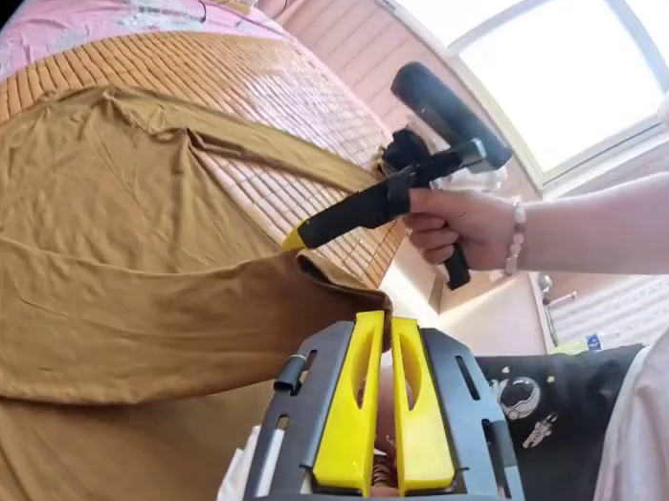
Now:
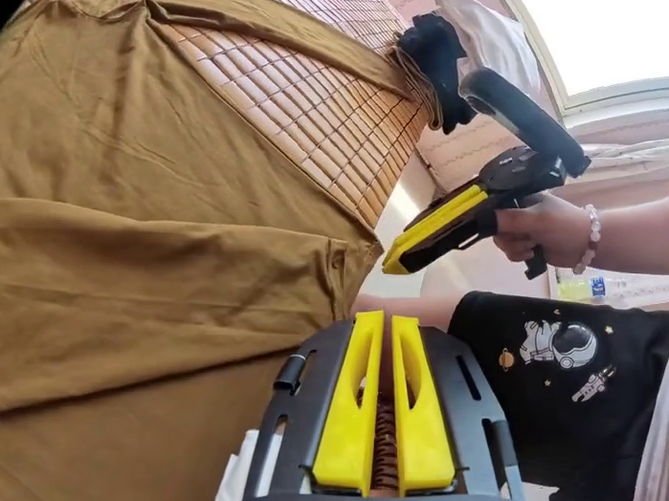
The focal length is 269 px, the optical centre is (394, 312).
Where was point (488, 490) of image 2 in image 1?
on the gripper
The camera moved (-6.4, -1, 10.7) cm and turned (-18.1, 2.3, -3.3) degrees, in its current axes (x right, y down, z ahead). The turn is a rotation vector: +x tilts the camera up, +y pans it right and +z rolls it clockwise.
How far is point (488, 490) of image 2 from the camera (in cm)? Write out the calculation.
Match in image 1: it moves with the camera, so can't triangulate
Depth by eye ≈ 5.5 cm
